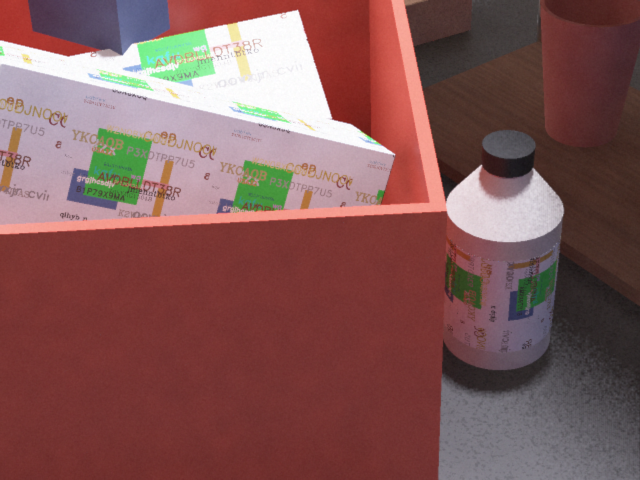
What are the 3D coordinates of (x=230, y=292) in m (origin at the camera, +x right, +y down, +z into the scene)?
(-0.039, 0.023, 0.517)

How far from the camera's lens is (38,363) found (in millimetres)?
538

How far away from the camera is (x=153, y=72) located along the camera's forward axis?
0.745 m

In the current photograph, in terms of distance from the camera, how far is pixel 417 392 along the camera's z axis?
1.831 ft

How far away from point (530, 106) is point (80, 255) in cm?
54.4

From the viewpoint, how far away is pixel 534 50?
103.3 cm

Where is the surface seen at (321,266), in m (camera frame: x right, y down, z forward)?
(0.001, 0.011, 0.510)

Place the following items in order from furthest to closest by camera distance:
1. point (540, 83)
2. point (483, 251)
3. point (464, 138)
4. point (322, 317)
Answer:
1. point (540, 83)
2. point (464, 138)
3. point (483, 251)
4. point (322, 317)

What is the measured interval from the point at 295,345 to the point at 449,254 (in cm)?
19.6

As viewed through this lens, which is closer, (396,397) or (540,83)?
(396,397)

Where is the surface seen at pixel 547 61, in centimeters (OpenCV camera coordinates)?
(16.9, -13.3, 88.1)

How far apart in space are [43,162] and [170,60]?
0.738 ft

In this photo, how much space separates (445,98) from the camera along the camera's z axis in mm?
974

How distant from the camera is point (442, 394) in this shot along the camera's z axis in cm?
71.8

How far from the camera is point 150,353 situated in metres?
0.537

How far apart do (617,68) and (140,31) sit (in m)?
0.347

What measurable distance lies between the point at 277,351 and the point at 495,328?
0.214 m

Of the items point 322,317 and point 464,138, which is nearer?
point 322,317

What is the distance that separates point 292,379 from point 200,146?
0.118 metres

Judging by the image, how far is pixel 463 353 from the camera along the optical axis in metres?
0.737

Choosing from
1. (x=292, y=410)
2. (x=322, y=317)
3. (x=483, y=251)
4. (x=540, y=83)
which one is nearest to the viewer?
(x=322, y=317)

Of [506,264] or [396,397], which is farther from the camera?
[506,264]

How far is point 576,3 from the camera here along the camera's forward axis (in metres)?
0.902
